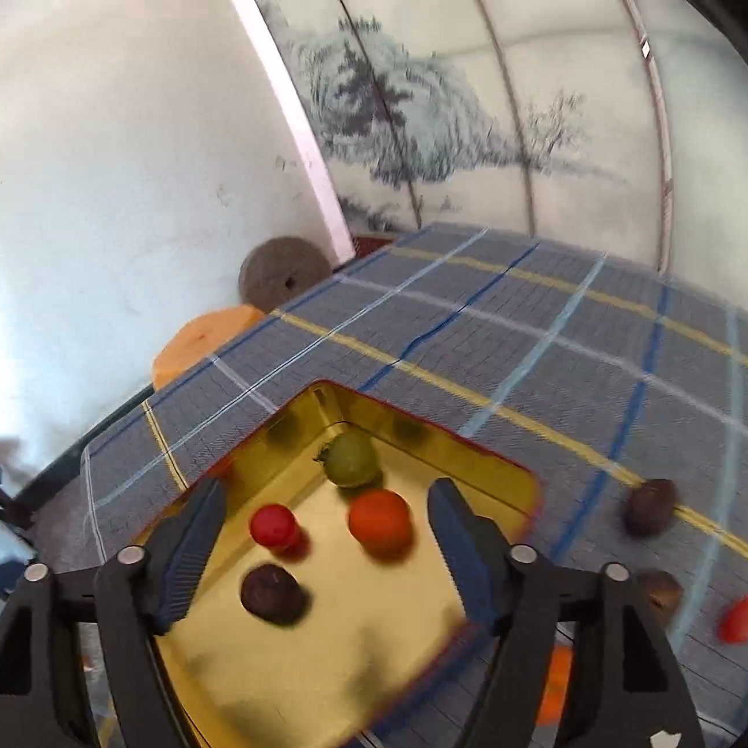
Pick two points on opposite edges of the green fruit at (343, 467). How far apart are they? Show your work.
Real span ≈ 3.7 cm
Edges: (327, 479), (375, 447)
Span in the image = √((375 - 327)² + (479 - 447)²) = 58 px
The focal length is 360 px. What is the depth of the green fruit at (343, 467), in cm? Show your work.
Depth = focal length × real span / span in the image = 360 × 3.7 / 58 = 23.0 cm
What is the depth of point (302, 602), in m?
0.186
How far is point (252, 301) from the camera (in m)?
1.540
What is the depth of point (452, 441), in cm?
18.6
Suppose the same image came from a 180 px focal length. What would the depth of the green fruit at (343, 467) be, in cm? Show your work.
Depth = focal length × real span / span in the image = 180 × 3.7 / 58 = 11.5 cm
